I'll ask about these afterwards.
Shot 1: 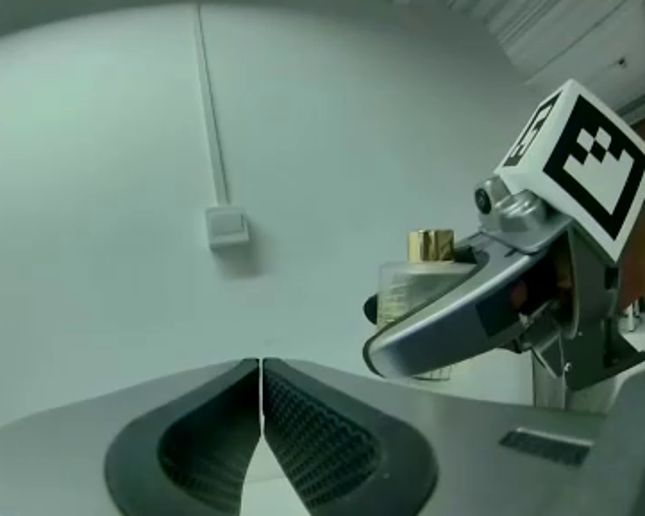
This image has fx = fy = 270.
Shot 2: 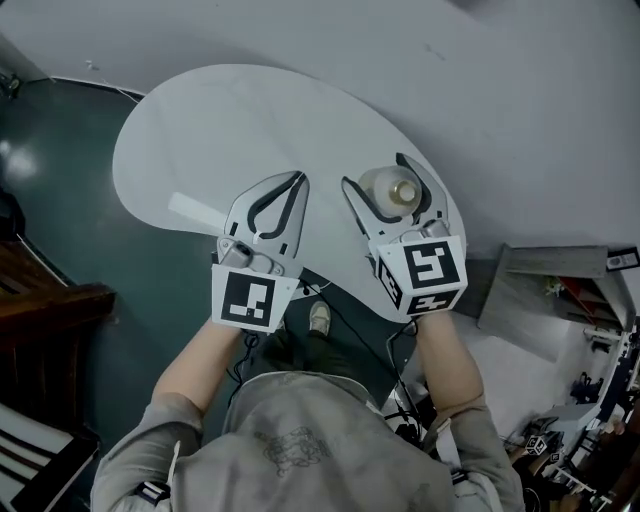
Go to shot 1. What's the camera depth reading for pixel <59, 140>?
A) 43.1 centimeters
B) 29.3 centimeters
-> A
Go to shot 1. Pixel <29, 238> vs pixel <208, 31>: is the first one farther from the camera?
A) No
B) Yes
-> A
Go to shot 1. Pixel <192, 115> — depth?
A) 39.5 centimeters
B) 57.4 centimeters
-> B
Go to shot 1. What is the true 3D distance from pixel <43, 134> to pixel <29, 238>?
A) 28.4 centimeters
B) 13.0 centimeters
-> A
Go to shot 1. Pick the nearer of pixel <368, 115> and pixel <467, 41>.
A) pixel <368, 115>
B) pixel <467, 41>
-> A
